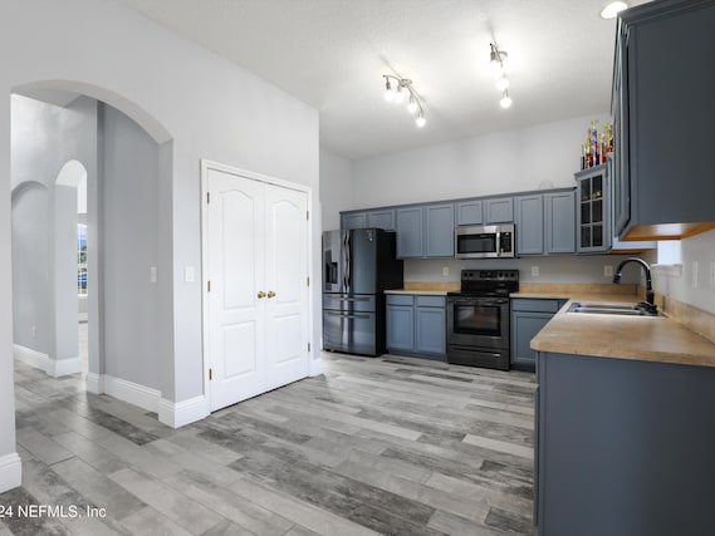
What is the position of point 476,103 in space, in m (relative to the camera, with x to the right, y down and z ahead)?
(1.31, -1.80, 4.14)

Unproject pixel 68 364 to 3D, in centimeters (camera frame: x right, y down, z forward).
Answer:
(-321, 108, 436)

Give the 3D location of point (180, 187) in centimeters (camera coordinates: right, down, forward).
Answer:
(-136, -62, 298)

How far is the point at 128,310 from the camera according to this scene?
349 cm

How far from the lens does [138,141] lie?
10.9 ft

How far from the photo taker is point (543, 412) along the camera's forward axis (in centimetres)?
153

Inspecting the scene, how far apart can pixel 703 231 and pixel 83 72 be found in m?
3.57

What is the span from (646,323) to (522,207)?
2737 mm

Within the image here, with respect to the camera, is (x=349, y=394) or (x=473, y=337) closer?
(x=349, y=394)

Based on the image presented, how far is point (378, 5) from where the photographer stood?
2602 millimetres

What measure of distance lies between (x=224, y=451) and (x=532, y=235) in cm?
392

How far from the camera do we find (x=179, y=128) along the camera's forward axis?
298 centimetres

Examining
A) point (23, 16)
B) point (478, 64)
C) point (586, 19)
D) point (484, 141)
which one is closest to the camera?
point (23, 16)

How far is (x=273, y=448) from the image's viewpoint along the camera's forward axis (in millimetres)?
2537

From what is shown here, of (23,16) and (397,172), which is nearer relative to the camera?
(23,16)

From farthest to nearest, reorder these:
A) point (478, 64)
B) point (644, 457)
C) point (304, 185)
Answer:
point (304, 185) > point (478, 64) > point (644, 457)

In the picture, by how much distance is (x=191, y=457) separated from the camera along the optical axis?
2.44 metres

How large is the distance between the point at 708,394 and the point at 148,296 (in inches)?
142

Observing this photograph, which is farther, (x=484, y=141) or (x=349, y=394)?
(x=484, y=141)

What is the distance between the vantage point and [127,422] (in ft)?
9.88

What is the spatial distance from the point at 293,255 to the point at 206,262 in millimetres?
1035

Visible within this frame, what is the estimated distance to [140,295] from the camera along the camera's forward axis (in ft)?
11.1

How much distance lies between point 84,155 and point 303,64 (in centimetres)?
234
